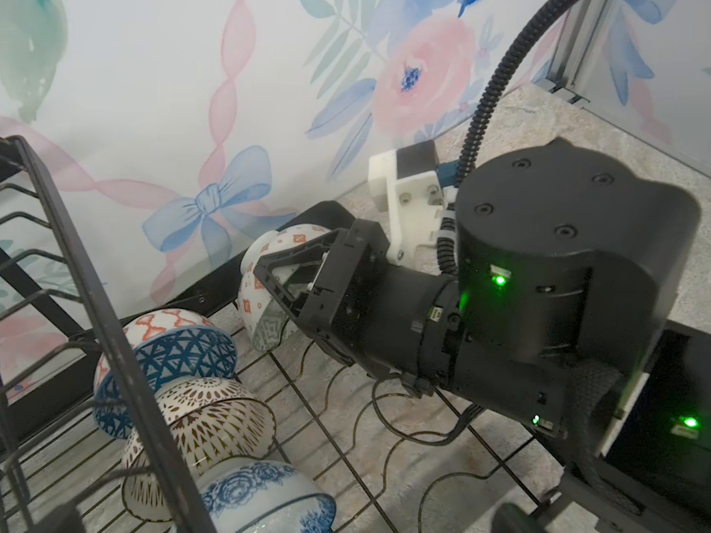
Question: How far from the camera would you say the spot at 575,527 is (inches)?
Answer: It's about 12.6 inches away.

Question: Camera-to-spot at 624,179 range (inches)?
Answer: About 5.9 inches from the camera.

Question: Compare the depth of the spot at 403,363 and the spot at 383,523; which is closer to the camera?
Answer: The nearer one is the spot at 403,363.

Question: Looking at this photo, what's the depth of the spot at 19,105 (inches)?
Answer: Close to 10.2 inches.

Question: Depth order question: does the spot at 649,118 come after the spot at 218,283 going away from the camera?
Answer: Yes.

